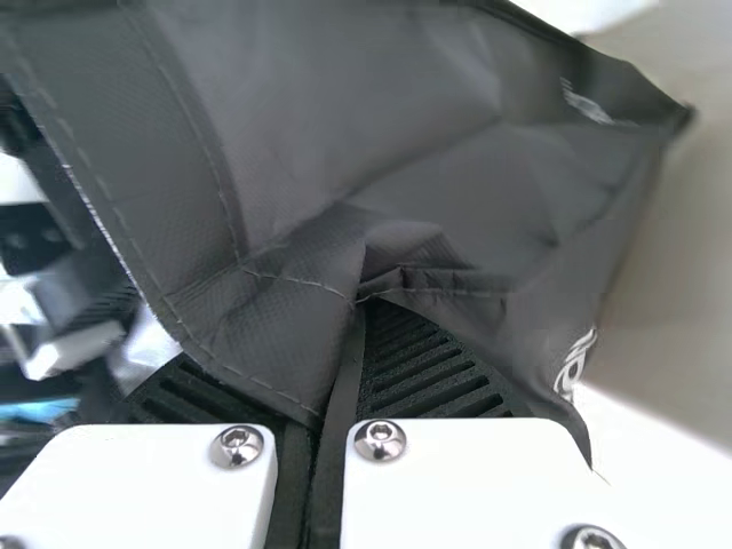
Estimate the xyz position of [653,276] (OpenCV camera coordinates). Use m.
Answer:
(0.212, 0.002, 0.329)

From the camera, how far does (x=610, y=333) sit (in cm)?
34.5

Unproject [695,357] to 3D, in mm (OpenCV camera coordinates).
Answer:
(211, 54, 285)

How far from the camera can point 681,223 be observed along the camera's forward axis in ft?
1.061

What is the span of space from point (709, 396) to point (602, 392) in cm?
7.2

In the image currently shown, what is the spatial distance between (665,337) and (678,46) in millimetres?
213

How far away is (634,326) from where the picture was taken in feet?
1.080

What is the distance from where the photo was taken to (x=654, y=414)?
0.296 metres

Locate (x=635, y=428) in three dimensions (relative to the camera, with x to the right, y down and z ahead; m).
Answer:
(0.183, 0.106, 0.304)

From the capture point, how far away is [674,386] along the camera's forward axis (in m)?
0.291

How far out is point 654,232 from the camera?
1.112 ft

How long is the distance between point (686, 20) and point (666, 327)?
20.9 centimetres

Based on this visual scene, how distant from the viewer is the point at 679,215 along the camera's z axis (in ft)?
1.070

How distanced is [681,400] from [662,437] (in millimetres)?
26

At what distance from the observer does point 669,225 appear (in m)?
0.330

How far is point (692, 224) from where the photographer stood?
315 mm
